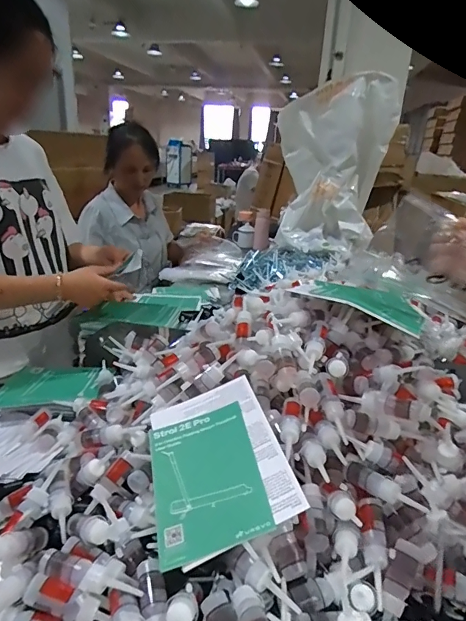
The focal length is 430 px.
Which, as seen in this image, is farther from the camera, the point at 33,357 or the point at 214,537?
the point at 33,357

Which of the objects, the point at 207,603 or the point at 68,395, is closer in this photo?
the point at 207,603

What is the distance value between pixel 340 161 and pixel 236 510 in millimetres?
1363

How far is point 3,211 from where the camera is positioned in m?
0.84

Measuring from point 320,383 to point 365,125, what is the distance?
1.23 metres

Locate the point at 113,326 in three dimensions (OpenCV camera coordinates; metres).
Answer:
(-0.239, 0.033, 0.856)

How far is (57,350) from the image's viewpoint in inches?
39.90

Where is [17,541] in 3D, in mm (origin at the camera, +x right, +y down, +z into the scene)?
(-236, 253, 471)

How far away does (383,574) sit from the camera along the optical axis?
45.0cm

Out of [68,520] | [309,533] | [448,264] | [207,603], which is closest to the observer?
[207,603]

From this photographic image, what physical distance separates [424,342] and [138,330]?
537 mm

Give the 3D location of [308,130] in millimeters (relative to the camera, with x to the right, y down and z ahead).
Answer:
(277, -662, 1582)

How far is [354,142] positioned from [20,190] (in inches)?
44.35

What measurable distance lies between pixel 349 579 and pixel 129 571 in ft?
0.76

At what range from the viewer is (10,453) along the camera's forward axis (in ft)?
2.18

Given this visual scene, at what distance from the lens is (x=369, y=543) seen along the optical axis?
0.47 metres

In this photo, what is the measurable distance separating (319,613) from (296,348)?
12.59 inches

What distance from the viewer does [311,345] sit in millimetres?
626

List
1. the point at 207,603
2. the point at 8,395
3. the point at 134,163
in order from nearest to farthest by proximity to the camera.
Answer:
the point at 207,603, the point at 8,395, the point at 134,163

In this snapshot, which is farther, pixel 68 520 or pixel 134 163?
pixel 134 163

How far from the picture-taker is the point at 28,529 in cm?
50.5

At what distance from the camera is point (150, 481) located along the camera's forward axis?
53.6 centimetres

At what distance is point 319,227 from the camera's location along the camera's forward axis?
5.242 ft
